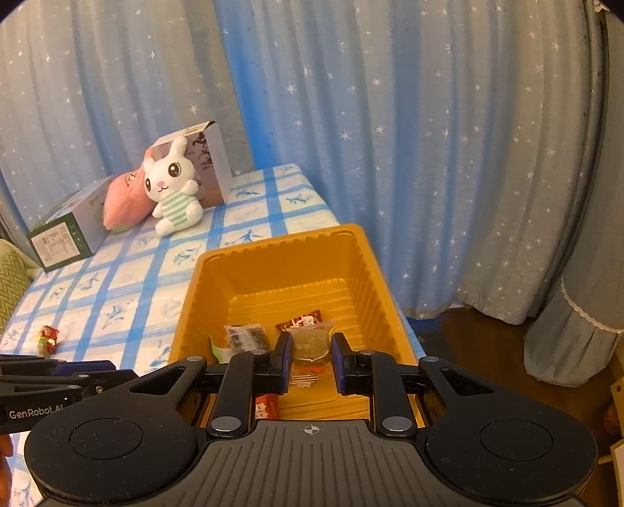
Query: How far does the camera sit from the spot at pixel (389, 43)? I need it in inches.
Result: 20.7 inches
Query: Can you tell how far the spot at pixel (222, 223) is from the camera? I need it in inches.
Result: 22.3 inches
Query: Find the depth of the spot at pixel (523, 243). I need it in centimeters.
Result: 88.0 centimeters
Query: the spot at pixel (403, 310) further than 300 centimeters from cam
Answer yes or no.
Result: no
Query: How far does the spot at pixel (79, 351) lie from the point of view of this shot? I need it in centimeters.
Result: 34.2 centimeters
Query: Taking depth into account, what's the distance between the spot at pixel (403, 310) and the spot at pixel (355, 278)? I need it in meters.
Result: 0.893 meters
